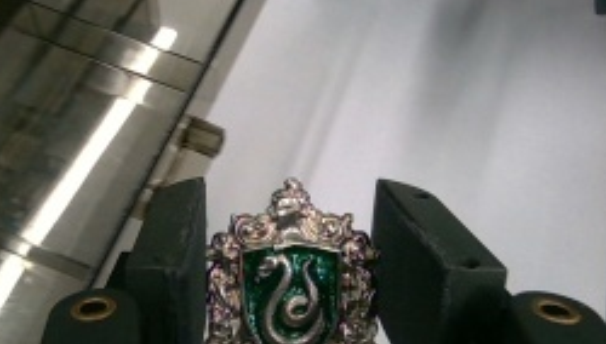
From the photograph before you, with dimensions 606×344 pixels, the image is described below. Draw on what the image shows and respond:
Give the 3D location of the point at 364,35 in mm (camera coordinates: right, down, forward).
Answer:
(34, -77, 304)

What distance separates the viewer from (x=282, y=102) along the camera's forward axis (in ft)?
0.89

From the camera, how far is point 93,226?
21.0cm

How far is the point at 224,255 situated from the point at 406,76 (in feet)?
0.75

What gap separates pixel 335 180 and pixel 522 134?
0.349 ft

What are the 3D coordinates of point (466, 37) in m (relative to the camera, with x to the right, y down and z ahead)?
(0.092, -0.077, 0.316)

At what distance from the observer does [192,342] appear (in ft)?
0.25

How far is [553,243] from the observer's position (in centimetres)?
26.1

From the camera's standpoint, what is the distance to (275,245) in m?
0.08

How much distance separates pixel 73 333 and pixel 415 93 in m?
0.25

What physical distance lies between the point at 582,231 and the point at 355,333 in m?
0.22

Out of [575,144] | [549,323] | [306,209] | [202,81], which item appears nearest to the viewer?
[549,323]

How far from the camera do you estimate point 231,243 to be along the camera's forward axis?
0.281ft

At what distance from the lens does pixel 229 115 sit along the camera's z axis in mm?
264

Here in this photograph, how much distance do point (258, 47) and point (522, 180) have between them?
0.15 meters

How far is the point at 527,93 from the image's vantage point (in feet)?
0.99

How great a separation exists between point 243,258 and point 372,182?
0.590 feet

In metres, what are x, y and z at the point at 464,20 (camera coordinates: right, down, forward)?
(0.093, -0.088, 0.323)

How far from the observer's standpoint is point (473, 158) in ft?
0.91

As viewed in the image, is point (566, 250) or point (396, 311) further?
point (566, 250)

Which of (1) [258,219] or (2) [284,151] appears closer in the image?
(1) [258,219]

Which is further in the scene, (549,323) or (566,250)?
(566,250)

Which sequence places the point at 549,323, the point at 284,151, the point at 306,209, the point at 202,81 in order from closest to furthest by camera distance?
the point at 549,323, the point at 306,209, the point at 202,81, the point at 284,151
